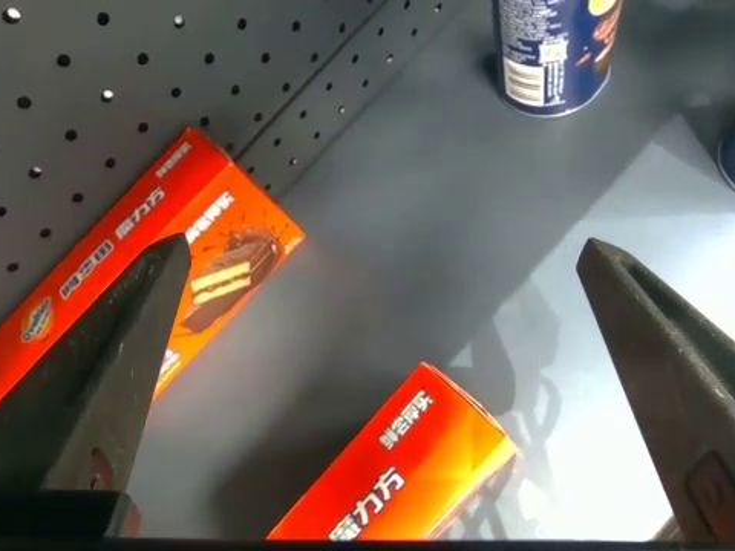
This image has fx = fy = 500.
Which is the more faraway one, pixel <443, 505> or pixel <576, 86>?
pixel <576, 86>
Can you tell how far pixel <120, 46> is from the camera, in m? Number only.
0.222
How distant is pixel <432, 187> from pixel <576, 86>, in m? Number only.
0.098
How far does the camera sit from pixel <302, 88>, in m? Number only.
0.310
